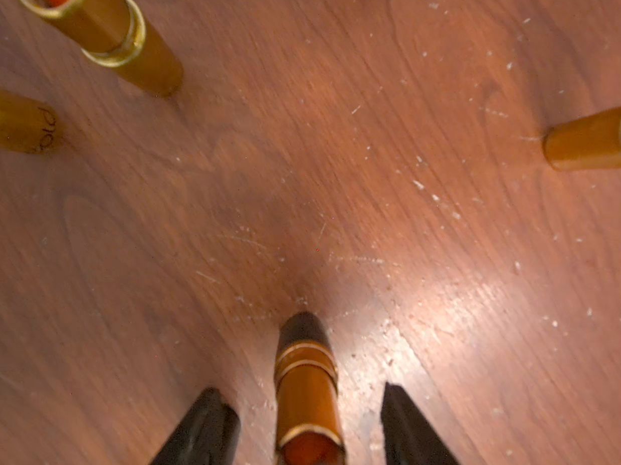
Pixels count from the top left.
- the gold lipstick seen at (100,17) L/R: left
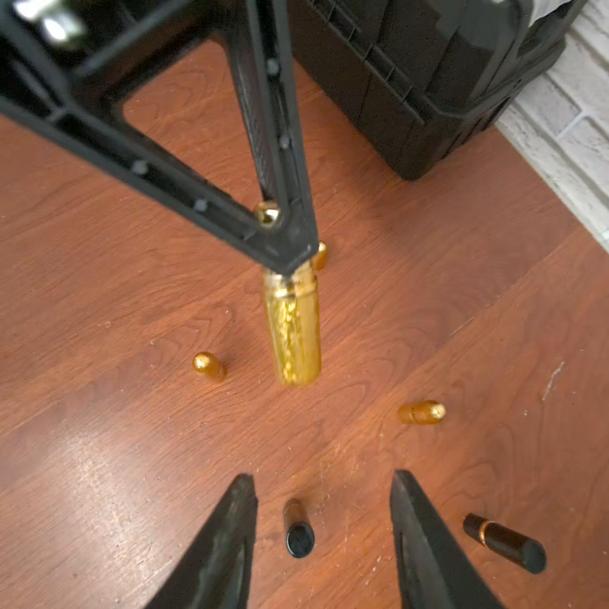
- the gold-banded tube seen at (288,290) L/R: left
